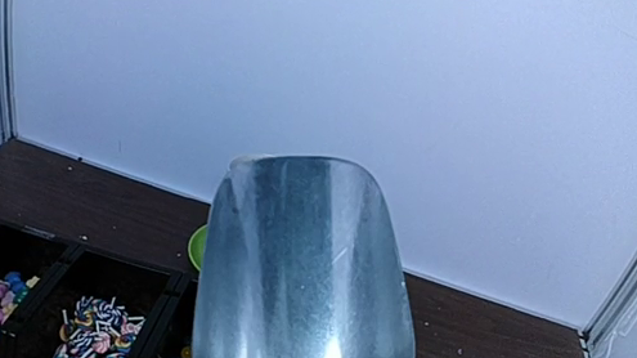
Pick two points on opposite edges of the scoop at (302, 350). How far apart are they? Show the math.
Actual size ≈ 5.9 cm
Endpoints: (193, 350), (415, 350)
Apparent size = 415 - 193 = 222 px
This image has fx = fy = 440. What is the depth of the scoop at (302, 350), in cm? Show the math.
Distance from the camera = focal length * actual size / apparent size = 440 * 5.9 / 222 = 11.7 cm
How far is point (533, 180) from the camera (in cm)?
54.0
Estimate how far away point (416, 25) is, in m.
0.49
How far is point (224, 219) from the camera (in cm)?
13.8
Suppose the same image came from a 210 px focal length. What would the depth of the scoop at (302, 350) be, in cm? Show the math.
Distance from the camera = focal length * actual size / apparent size = 210 * 5.9 / 222 = 5.6 cm
